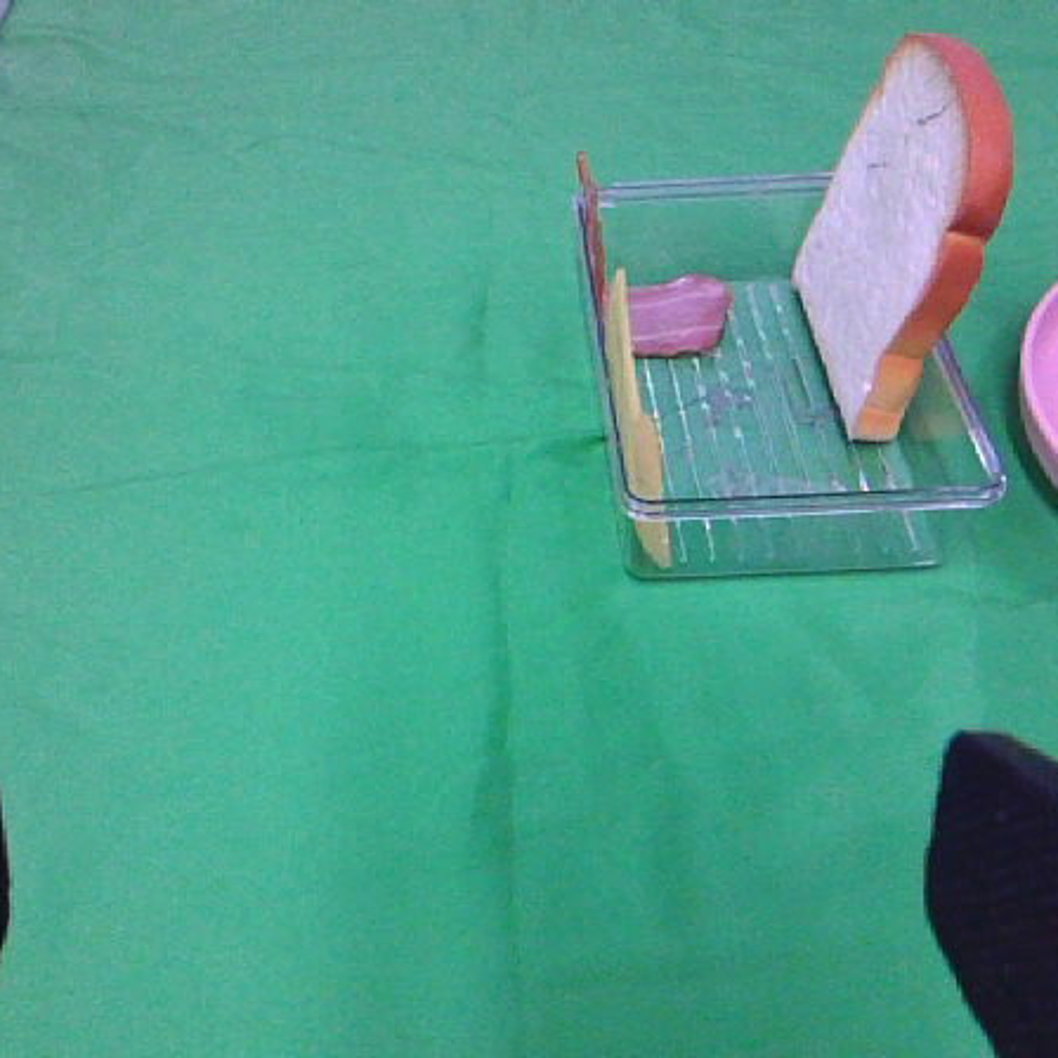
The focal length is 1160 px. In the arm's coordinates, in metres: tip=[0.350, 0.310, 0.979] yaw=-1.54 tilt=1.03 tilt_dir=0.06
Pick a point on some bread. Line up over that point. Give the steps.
Bread: pixel (891, 249)
Going straight down, the gripper lands: below the image
Error right in the image ≈ 0.157 m
Error up in the image ≈ 0.305 m
Image right, in the arm's axes = (cos(yaw), sin(yaw)) = (cos(-1.54), sin(-1.54)) = (0.031, -1.000)
Image up, in the arm's axes = (-sin(yaw), cos(yaw)) = (1.000, 0.031)
Move = error right × image right + error up × image up = 0.157 × (0.031, -1.000) + 0.305 × (1.000, 0.031) = (0.310, -0.148) m
Goal = tip + move = (0.350, 0.310) + (0.310, -0.148) = (0.660, 0.162) m
Length of the move = √(0.310² + (-0.148)²) = 0.344 m
Lined up to begin with (within 0.02 m)? 0.344 ≥ 0.02, so no
